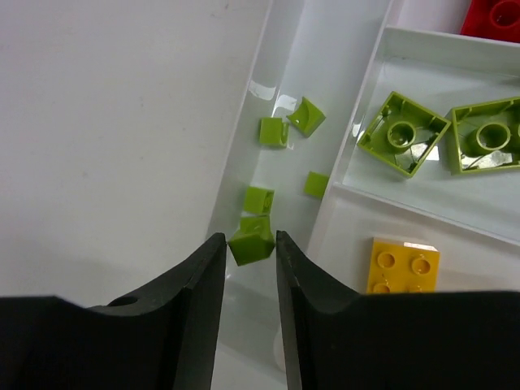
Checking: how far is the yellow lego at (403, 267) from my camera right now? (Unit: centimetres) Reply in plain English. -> In this image, the depth of the yellow lego at (403, 267) is roughly 15.9 cm.
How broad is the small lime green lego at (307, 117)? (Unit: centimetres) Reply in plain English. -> The small lime green lego at (307, 117) measures 1.6 cm across.
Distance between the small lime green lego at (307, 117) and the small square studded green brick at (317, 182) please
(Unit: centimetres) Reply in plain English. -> The small lime green lego at (307, 117) and the small square studded green brick at (317, 182) sit about 4.1 cm from each other.
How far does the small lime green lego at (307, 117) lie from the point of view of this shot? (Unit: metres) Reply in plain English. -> From the lens, the small lime green lego at (307, 117) is about 0.193 m away.
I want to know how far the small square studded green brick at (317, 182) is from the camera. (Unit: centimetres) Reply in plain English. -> From the lens, the small square studded green brick at (317, 182) is about 18.3 cm away.
